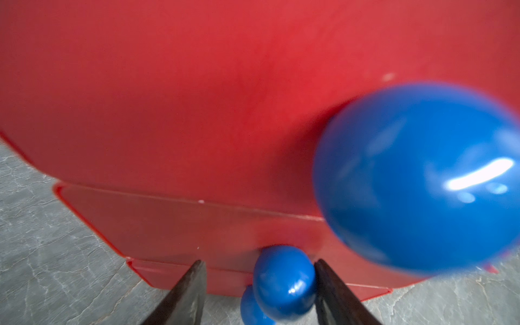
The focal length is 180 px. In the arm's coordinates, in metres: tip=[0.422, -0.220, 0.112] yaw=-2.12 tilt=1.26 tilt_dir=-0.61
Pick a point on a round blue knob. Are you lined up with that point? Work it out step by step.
Round blue knob: pixel (284, 275)
Going straight down, the gripper lands at: (258, 266)
Error right in the picture ≈ 0.008 m
Error up in the picture ≈ -0.009 m
Picture right, in the arm's axes = (cos(yaw), sin(yaw)) = (cos(-2.12), sin(-2.12)) = (-0.522, -0.853)
Picture up, in the arm's axes = (-sin(yaw), cos(yaw)) = (0.853, -0.522)
Move = error right × picture right + error up × picture up = 0.008 × (-0.522, -0.853) + (-0.009) × (0.853, -0.522) = (-0.012, -0.002) m
New position = tip + move = (0.422, -0.220) + (-0.012, -0.002) = (0.410, -0.222) m
Distance to move = √((-0.012)² + (-0.002)²) = 0.012 m
Lined up (within 0.02 m)? 0.012 < 0.02, so yes
